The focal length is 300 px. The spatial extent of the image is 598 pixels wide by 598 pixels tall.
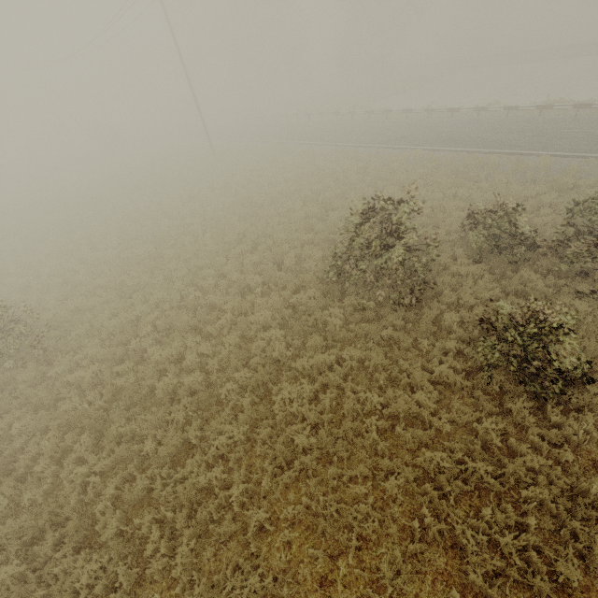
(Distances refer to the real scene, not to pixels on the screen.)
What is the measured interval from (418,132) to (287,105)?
31352 millimetres

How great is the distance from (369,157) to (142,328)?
18.2m

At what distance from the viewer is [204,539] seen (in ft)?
19.1

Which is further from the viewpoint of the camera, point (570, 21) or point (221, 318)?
point (570, 21)

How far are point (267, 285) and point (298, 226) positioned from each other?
14.8 ft

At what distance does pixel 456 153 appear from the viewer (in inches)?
734

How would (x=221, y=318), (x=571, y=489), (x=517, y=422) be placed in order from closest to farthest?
(x=571, y=489)
(x=517, y=422)
(x=221, y=318)

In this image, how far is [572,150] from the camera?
1559 cm

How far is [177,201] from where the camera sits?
21062mm

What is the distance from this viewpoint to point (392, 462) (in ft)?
19.6

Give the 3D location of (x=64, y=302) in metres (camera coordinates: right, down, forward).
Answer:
(-10.08, 0.14, 12.88)

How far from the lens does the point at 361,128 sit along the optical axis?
87.8ft

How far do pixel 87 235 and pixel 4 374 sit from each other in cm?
1123

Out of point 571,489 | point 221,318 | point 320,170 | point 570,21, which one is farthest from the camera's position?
point 570,21

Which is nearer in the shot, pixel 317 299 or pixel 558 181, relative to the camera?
pixel 317 299

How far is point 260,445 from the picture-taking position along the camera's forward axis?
23.2 ft

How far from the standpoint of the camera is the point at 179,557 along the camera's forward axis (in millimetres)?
5285

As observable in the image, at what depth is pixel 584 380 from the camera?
6.14 m

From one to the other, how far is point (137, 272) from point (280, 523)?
12290 millimetres

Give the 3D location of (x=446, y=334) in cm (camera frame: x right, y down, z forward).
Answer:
(419, 100, 852)

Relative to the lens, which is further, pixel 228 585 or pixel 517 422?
pixel 517 422
